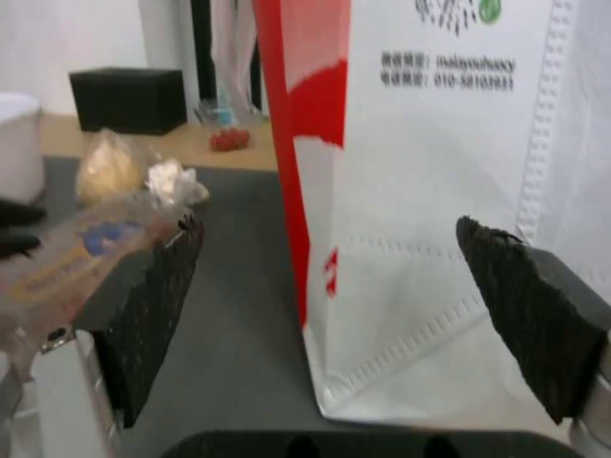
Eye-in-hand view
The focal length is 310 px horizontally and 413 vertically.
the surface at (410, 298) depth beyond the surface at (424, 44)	32 mm
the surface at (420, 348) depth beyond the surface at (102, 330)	103 mm
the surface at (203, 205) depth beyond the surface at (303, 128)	261 mm
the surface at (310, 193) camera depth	178 mm
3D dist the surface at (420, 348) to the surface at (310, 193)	92 mm
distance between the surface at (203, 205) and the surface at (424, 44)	358 mm
